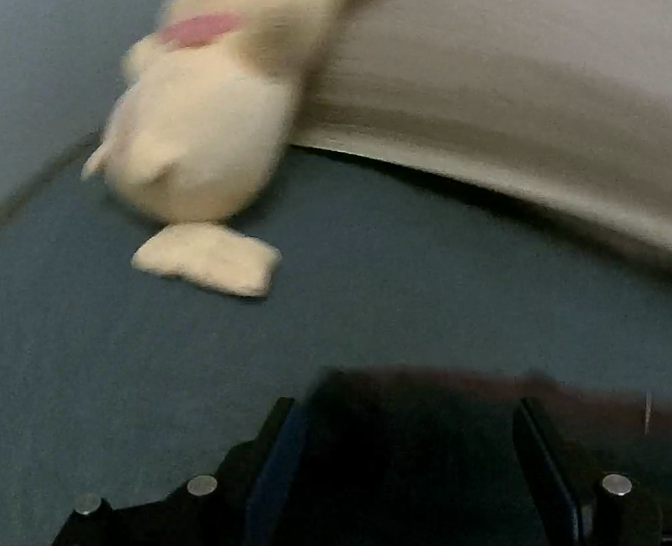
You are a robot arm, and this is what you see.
Please estimate how far the cream plush rabbit at x=206, y=110 lies from pixel x=120, y=461. In centimeters, please.
Answer:
approximately 24.0 cm
Is pixel x=603, y=64 less than 20 cm out from the lens? Yes or no?
Answer:
no
Along the viewing direction, how far away is the cream plush rabbit at x=206, y=110? In centimeters, please.
Answer:
approximately 27.4 cm
How far is pixel x=148, y=160 from pixel x=310, y=86? In centimeters, please.
Answer:
approximately 23.6 cm
Give me the depth of pixel x=310, y=86. In centimeters, please.
Answer:
approximately 43.6 cm
Give the depth of pixel x=120, y=461 relative to the camera. In centimeters, please.
Answer:
approximately 20.5 cm
camera to pixel x=154, y=58 distance pls
In centimeters, please.
Answer:
approximately 31.1 cm
Looking at this photo, what's the depth of pixel x=55, y=285? In centimeters, please.
Answer:
approximately 28.7 cm
